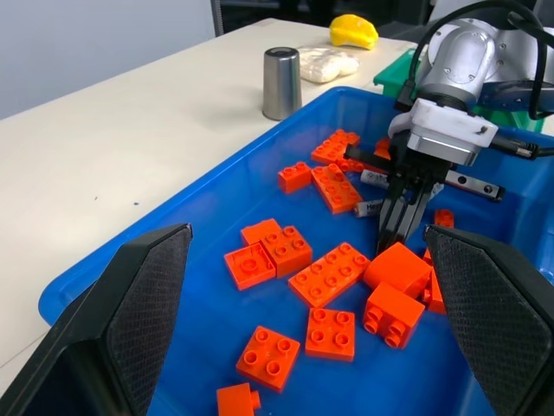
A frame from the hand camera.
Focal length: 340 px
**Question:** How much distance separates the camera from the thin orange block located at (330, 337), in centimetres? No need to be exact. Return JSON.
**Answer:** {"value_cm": 22}

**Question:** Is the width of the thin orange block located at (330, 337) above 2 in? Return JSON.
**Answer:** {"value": false}

